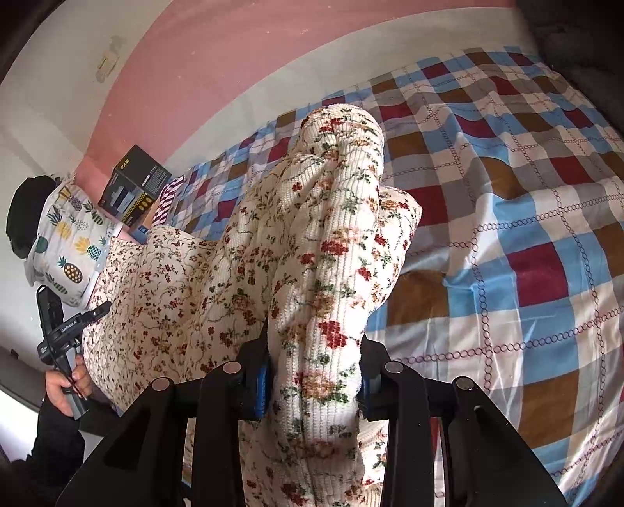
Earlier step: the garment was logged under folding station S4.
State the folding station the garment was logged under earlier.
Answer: The garment was logged under folding station S4.
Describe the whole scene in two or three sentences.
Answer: A black two-jawed gripper is holding up a cream fabric item with a red and green flower pattern over a bed covered in a checked sheet. At the left, a hand holds another black gripper device near the same fabric, with a pineapple-print cloth and a dark box behind it. The wall in the background is painted pink and off-white.
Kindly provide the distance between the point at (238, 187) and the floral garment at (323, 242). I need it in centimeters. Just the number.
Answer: 58.6
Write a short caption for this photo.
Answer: Grippers handling floral fabric on a bed
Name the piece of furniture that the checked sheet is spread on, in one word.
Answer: Bed
